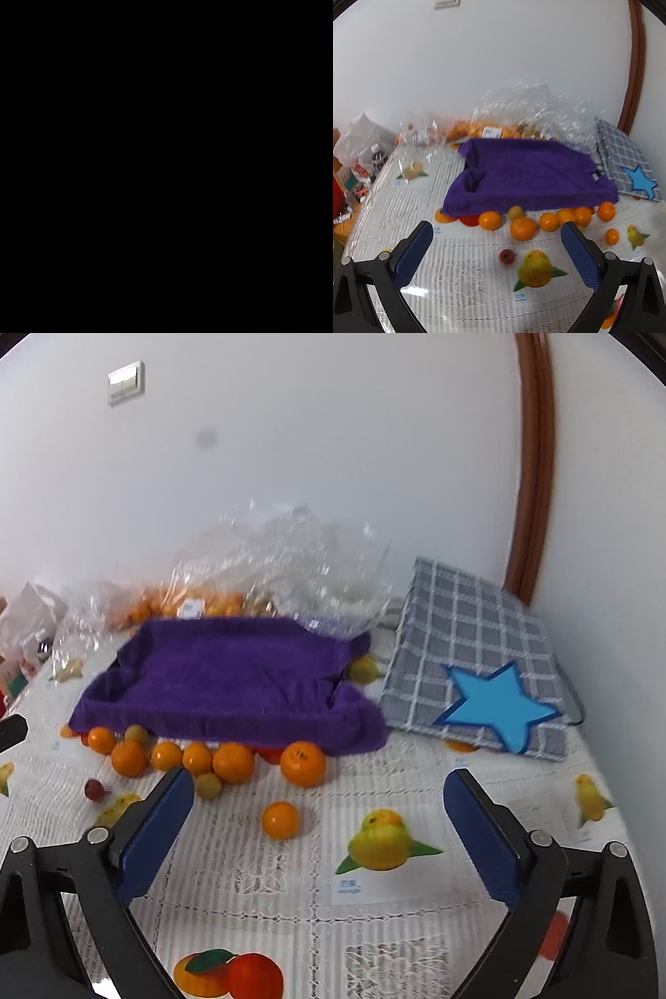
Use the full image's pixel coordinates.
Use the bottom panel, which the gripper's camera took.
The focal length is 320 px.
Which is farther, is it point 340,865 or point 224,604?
point 224,604

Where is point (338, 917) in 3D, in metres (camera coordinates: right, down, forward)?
(0.007, 0.185, 0.179)

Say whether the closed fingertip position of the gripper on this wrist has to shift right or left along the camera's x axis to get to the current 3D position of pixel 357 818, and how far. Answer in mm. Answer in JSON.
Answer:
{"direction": "right", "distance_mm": 28}

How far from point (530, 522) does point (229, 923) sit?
75.9 centimetres

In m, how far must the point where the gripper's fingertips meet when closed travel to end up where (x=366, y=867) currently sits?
0.148

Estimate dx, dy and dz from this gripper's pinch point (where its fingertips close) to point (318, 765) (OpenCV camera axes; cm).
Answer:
(-0.7, 4.5, 14.2)

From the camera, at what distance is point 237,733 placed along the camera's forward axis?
0.312 meters

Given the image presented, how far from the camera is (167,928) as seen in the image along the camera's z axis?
153 millimetres

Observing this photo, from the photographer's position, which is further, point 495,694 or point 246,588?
point 246,588

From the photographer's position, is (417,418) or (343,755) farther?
(417,418)

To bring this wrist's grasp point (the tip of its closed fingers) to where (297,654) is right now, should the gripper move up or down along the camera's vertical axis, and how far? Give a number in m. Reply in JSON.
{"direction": "up", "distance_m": 0.059}

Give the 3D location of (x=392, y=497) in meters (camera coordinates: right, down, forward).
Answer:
(0.117, -0.321, 0.531)

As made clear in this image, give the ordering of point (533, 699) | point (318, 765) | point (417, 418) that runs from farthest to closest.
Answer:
point (417, 418)
point (533, 699)
point (318, 765)

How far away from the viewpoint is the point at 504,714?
0.325 meters

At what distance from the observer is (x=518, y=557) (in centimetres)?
55.2

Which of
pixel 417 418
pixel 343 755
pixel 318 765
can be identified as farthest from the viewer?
pixel 417 418

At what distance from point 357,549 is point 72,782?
18.50 inches

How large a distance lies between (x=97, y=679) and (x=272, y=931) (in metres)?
0.372

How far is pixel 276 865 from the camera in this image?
214 millimetres

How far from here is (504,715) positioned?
32.4 centimetres

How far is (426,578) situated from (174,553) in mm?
499

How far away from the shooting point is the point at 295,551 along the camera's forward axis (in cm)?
48.4

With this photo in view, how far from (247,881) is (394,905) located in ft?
0.385

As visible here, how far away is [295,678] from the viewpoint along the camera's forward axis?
0.397 m

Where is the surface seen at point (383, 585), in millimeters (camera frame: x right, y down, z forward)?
(73, -117, 441)

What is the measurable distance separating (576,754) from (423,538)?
0.473m

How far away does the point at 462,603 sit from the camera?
0.461 metres
